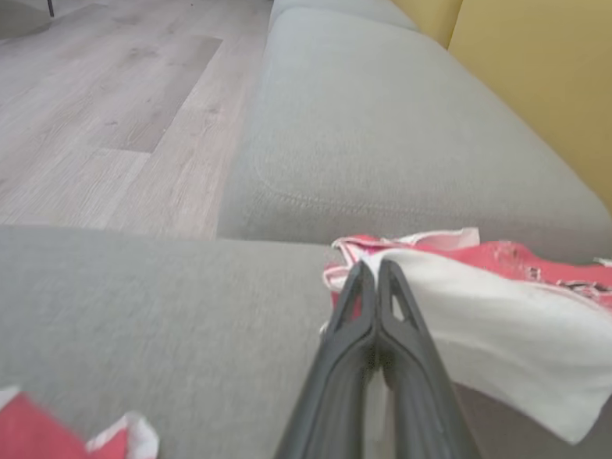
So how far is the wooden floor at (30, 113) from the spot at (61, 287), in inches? Approximately 45.7 inches.
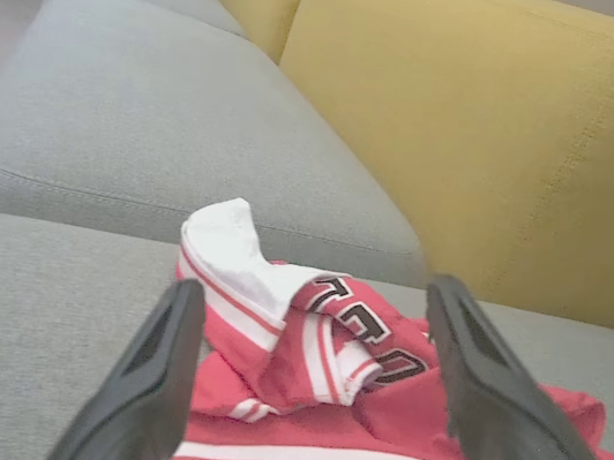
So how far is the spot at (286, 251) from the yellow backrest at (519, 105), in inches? Approximately 13.7 inches.
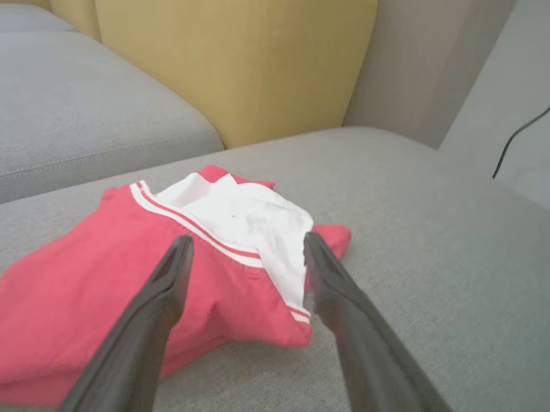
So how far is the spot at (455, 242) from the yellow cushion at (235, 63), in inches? Approximately 18.5 inches.
